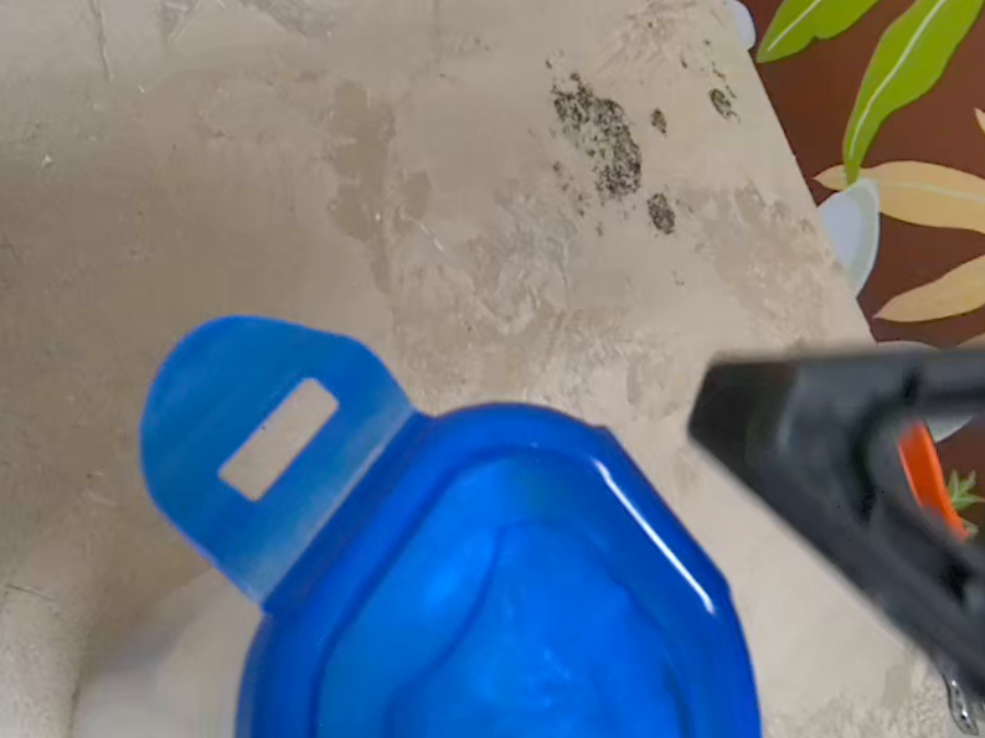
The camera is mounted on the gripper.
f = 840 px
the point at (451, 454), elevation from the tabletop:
15.0 cm
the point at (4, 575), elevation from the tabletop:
0.0 cm
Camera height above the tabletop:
23.6 cm
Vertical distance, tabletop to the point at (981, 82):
7.5 cm
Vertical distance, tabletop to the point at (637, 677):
14.7 cm
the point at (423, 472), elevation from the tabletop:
15.0 cm
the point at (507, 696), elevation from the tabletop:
14.8 cm
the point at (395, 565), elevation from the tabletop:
14.9 cm
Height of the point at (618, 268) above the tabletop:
0.0 cm
